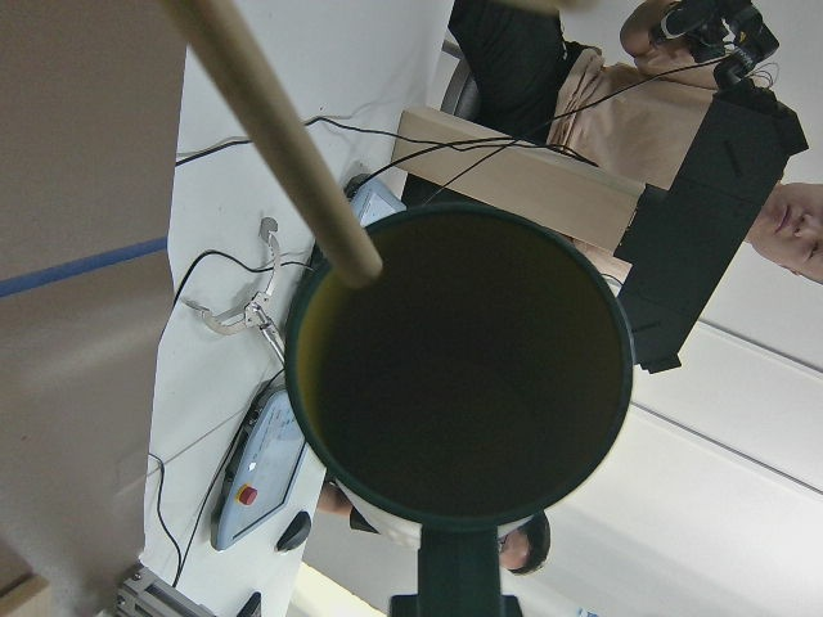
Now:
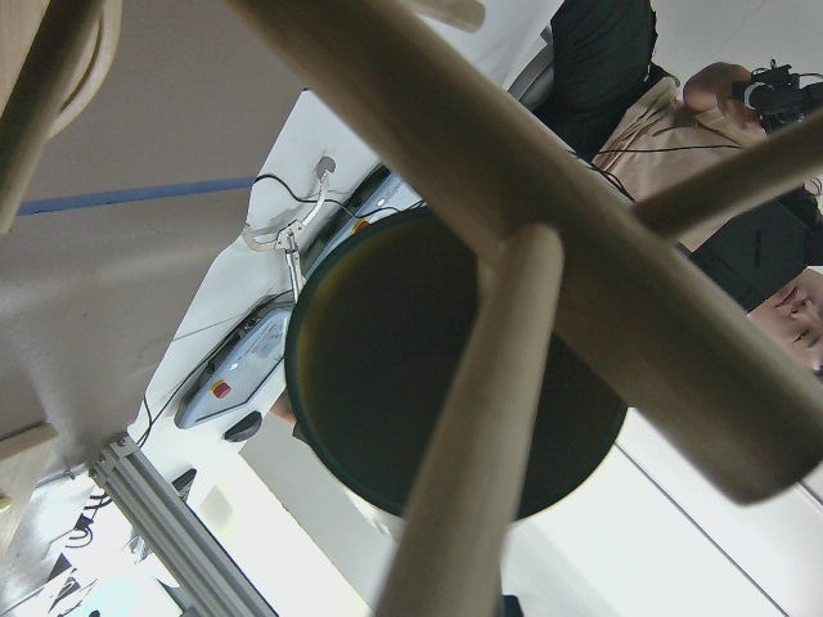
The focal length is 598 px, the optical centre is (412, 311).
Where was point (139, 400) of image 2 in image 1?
[142, 523]
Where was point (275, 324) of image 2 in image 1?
[280, 409]
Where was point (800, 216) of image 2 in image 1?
[760, 110]
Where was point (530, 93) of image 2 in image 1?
[461, 107]
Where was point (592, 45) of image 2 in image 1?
[500, 40]
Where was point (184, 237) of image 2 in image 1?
[109, 321]
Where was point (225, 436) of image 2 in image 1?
[278, 547]
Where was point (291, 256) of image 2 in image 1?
[267, 331]
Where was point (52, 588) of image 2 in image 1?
out of view
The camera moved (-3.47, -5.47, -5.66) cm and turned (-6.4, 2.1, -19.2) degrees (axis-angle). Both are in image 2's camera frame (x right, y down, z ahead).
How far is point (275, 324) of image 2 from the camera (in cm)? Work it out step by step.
In image 1: (280, 409)
Lens distortion: small
Without the rotation = (280, 409) rotated by (6.4, -2.1, 19.2) degrees = (244, 291)
Parallax in y = 291 − 324 = -33 px
Pixels from centre = 291 − 311 = -20 px
Depth = (focal length × move down − pixels from centre × move ahead) ÷ parallax = (598 × (-5.47) − (-20) × (-5.66)) ÷ (-33) = (-3271.06 − 113.2) ÷ (-33) = -3384.26 ÷ (-33) = 102.6 cm
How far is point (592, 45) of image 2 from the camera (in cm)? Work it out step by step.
In image 1: (500, 40)
Lens distortion: small
Without the rotation = (500, 40) rotated by (6.4, -2.1, 19.2) degrees = (582, 2)
Parallax in y = 2 − 45 = -43 px
Pixels from centre = 2 − 311 = -309 px
Depth = (focal length × move down − pixels from centre × move ahead) ÷ parallax = (598 × (-5.47) − (-309) × (-5.66)) ÷ (-43) = (-3271.06 − 1748.94) ÷ (-43) = -5020 ÷ (-43) = 116.7 cm
